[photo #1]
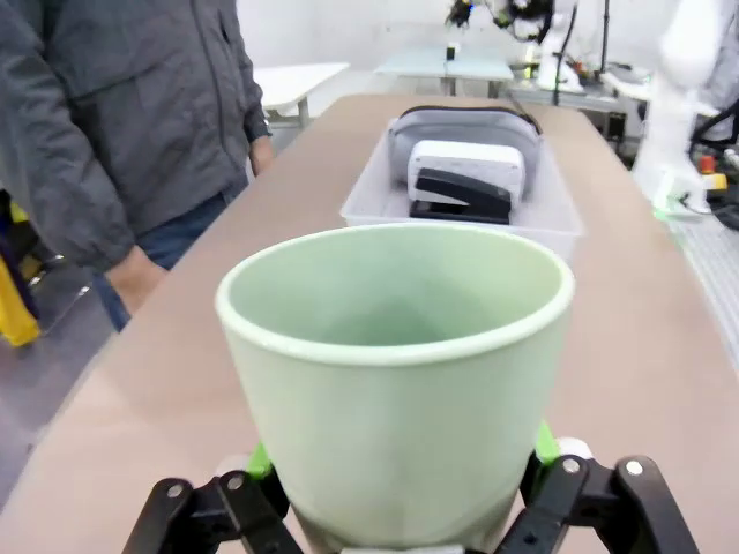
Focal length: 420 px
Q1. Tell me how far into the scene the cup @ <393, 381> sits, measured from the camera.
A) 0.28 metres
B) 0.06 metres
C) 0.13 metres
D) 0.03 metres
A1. B) 0.06 metres

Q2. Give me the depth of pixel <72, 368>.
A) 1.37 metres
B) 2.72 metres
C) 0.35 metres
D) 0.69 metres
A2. A) 1.37 metres

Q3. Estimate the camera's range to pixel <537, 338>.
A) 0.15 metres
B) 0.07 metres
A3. B) 0.07 metres

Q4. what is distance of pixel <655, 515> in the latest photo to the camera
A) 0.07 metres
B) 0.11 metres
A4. A) 0.07 metres

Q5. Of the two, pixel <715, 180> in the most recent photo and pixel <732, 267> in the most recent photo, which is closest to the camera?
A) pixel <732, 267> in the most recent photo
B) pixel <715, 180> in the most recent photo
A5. A) pixel <732, 267> in the most recent photo

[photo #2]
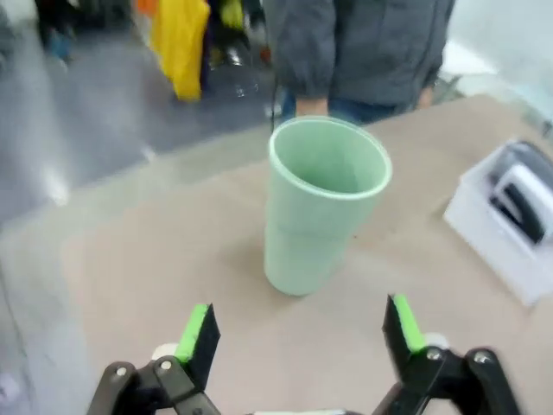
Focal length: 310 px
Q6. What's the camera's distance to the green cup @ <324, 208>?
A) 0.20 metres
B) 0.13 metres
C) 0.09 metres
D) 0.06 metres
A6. A) 0.20 metres

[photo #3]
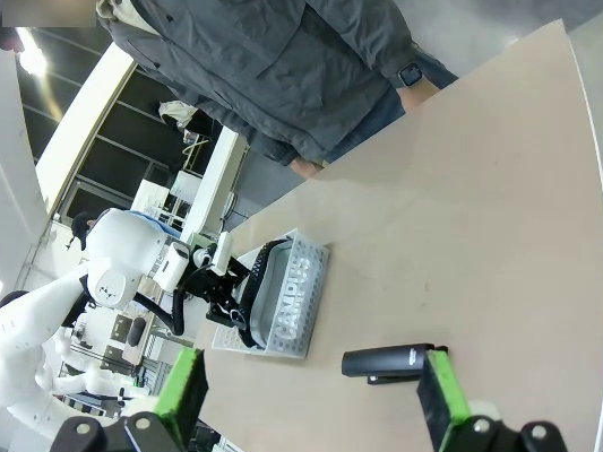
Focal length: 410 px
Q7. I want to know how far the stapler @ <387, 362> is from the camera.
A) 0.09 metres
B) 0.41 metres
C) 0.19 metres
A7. B) 0.41 metres

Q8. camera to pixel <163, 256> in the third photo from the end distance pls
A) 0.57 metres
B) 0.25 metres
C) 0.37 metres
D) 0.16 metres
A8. A) 0.57 metres

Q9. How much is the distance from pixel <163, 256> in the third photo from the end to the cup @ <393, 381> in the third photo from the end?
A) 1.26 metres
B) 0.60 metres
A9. B) 0.60 metres

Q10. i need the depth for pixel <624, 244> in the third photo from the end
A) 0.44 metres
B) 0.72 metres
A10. A) 0.44 metres

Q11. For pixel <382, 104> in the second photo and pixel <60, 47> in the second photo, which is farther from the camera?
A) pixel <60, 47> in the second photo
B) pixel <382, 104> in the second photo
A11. A) pixel <60, 47> in the second photo

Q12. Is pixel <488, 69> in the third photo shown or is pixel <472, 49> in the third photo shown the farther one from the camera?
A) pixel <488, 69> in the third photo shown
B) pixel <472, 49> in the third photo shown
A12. B) pixel <472, 49> in the third photo shown

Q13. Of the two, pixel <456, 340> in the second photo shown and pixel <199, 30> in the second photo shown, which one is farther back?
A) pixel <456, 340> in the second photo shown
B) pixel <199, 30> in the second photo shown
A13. B) pixel <199, 30> in the second photo shown

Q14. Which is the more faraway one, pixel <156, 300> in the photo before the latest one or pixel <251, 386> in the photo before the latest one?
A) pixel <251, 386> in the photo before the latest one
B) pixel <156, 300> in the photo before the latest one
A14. B) pixel <156, 300> in the photo before the latest one

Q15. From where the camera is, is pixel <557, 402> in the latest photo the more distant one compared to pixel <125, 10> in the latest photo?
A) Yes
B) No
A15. B) No

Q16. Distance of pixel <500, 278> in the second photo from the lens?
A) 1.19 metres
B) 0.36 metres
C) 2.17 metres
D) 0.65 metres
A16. B) 0.36 metres

